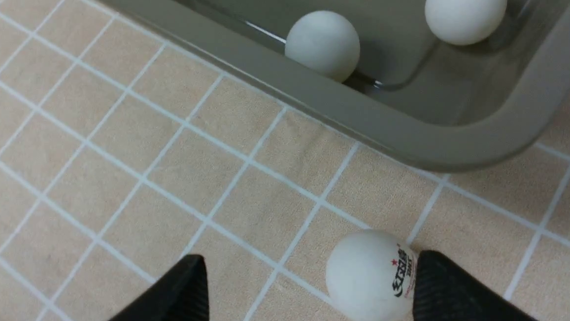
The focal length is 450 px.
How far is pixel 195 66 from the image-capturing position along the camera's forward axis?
0.281 m

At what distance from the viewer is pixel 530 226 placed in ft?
0.678

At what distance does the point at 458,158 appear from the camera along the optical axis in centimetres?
13.4

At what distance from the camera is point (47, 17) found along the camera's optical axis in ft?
1.060

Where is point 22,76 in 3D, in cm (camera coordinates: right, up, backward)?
(-17.5, 5.6, -30.5)

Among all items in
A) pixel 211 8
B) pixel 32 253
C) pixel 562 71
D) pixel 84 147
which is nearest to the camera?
pixel 562 71

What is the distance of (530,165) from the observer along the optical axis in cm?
21.8

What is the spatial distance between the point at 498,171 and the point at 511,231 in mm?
31

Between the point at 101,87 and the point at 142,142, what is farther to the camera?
the point at 101,87

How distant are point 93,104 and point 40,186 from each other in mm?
58

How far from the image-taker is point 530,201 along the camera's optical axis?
21.1 cm

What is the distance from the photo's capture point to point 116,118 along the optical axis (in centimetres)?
27.7

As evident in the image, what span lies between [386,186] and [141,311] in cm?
16.3

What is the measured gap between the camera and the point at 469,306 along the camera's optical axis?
0.085 m

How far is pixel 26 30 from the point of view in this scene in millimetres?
322

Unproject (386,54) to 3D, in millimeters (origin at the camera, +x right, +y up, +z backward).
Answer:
(58, 61, -258)

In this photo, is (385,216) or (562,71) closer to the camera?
(562,71)

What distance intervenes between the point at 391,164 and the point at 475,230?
0.051m

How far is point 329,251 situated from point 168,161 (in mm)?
106

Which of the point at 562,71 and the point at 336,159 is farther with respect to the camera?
the point at 336,159

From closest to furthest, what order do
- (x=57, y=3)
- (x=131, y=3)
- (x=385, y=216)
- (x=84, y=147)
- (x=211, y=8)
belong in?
(x=131, y=3)
(x=385, y=216)
(x=84, y=147)
(x=211, y=8)
(x=57, y=3)

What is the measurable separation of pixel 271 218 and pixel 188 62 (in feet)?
0.386

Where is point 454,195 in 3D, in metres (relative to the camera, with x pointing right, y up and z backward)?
(0.084, -0.017, -0.219)
